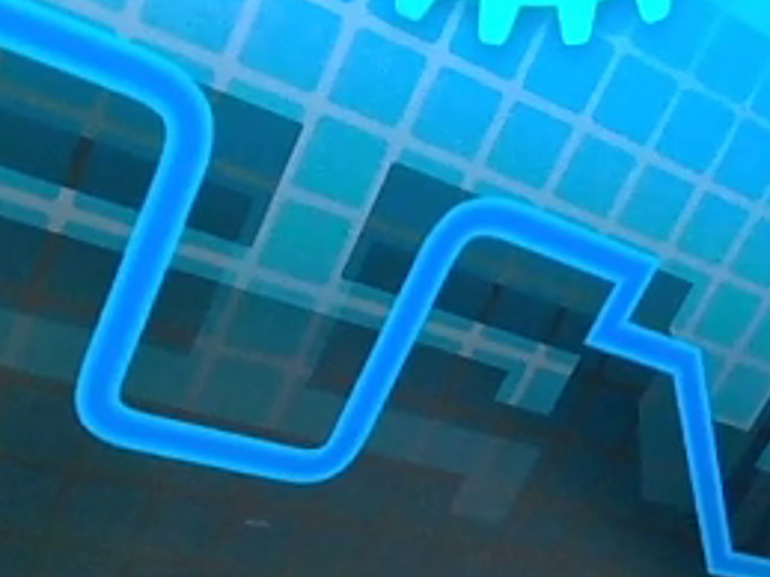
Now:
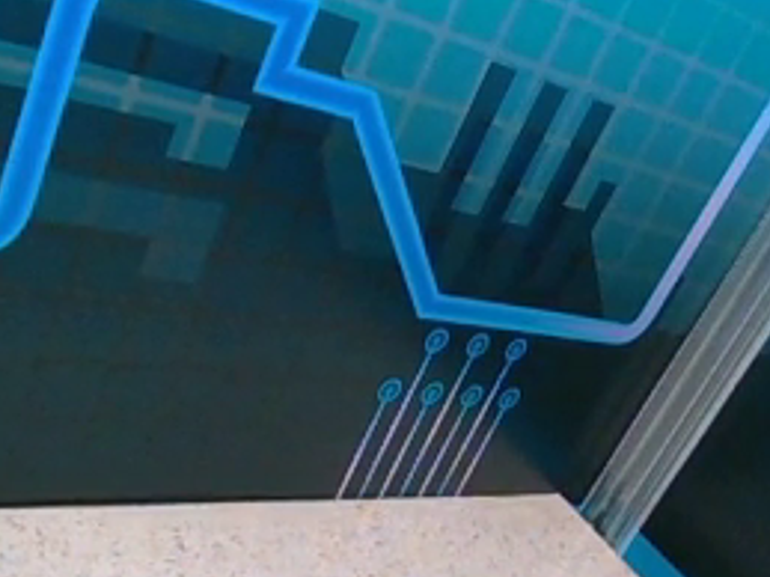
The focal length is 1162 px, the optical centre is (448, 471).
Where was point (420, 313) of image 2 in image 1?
[710, 569]
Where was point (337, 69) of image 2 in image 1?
[666, 326]
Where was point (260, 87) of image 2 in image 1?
[591, 340]
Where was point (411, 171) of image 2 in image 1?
[722, 427]
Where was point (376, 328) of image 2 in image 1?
out of view
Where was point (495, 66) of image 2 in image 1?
out of view
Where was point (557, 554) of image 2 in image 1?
out of view
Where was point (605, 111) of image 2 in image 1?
out of view
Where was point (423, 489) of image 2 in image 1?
out of view
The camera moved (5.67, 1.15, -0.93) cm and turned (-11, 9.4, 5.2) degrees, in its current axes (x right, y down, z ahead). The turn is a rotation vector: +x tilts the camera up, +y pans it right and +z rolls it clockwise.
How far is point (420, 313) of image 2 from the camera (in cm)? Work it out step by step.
In image 1: (710, 569)
Lens distortion: small
Without the rotation = (710, 569) rotated by (11, -9.4, -5.2) degrees = (513, 330)
Parallax in x = 513 − 420 = 93 px
Pixels from centre = 513 − 448 = 65 px
Depth = (focal length × move right − pixels from centre × move ahead) / parallax = (1162 × 5.67 − 65 × (-0.93)) / 93 = (6588.54 − (-60.45)) / 93 = 6648.99 / 93 = 71.5 cm
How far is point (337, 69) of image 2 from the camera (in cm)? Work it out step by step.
In image 1: (666, 326)
Lens distortion: small
Without the rotation = (666, 326) rotated by (11, -9.4, -5.2) degrees = (453, 84)
Parallax in x = 453 − 337 = 116 px
Pixels from centre = 453 − 448 = 5 px
Depth = (focal length × move right − pixels from centre × move ahead) / parallax = (1162 × 5.67 − 5 × (-0.93)) / 116 = (6588.54 − (-4.65)) / 116 = 6593.19 / 116 = 56.8 cm
